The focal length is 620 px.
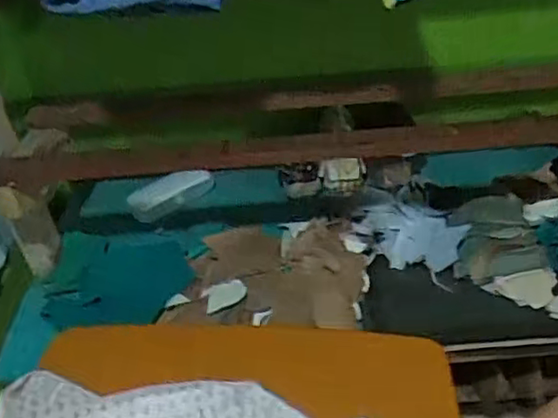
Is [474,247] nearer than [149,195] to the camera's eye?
Yes

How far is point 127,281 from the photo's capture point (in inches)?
38.11

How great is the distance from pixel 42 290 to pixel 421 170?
25.12 inches

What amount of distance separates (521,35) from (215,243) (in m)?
0.664

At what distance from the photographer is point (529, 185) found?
104.7 centimetres

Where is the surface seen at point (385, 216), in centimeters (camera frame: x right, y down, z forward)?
(17.3, 1.2, 99.8)

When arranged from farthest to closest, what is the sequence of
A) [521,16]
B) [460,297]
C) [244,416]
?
[521,16]
[460,297]
[244,416]

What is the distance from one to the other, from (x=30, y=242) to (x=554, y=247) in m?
0.781

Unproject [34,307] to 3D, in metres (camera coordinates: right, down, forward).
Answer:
(-0.348, 0.139, 0.920)

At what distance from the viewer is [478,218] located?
926mm

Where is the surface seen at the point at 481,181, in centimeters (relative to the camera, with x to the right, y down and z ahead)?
(36.0, -4.9, 107.5)

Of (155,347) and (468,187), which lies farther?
(468,187)

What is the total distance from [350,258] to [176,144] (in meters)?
0.372

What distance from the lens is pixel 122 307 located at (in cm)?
93.6

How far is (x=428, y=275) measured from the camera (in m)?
0.922

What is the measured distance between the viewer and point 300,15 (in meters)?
0.752

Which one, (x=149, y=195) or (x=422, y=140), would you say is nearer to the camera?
(x=422, y=140)

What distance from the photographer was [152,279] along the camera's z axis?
968 mm

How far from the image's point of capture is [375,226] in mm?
997

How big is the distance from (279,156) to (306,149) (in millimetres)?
40

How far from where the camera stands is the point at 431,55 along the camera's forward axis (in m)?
1.086

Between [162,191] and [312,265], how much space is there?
309mm

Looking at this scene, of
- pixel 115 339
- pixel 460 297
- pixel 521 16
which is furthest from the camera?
pixel 521 16
